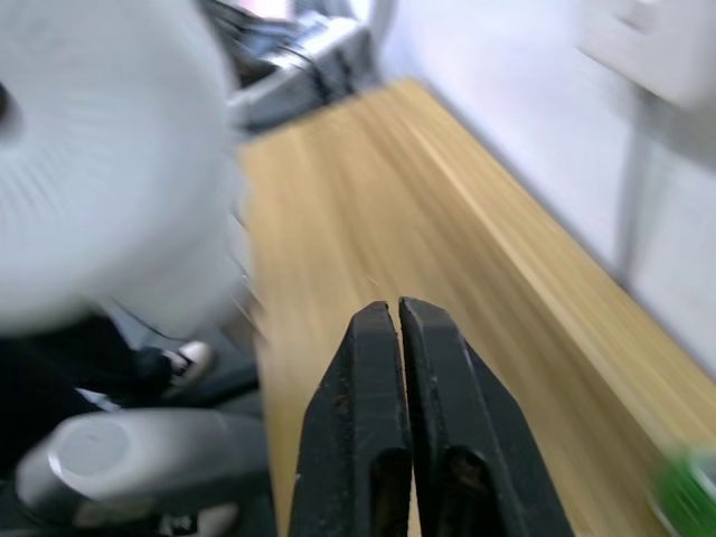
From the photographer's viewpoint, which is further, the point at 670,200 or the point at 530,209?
the point at 530,209

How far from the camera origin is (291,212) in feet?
1.57

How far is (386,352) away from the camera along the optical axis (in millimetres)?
75

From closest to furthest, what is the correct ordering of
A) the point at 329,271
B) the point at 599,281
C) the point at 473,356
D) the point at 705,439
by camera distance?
the point at 473,356
the point at 705,439
the point at 599,281
the point at 329,271

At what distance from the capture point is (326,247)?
0.42 metres

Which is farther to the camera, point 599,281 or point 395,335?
point 599,281

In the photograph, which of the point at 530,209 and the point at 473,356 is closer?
the point at 473,356

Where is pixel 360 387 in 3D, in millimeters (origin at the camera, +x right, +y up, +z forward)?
(1, -18, 67)

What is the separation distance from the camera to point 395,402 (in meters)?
0.07

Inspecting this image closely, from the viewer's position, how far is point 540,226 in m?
0.36

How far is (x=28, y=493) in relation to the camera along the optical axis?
35.5 centimetres

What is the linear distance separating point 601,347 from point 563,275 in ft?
0.21

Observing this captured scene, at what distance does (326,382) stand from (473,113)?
1.743ft

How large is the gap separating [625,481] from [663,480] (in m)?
0.02

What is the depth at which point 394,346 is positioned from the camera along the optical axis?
0.08m

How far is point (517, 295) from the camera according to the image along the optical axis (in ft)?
1.06

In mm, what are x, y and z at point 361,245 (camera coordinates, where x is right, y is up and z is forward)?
(5, 22, 406)

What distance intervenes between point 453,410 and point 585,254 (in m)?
0.32

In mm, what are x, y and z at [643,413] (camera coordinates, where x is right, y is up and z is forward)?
(165, -82, 248)

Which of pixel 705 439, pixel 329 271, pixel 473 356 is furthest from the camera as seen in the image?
pixel 329 271

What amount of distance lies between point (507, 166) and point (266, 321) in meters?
0.30

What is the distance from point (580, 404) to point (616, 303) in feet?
0.27

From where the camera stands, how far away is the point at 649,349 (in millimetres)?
272
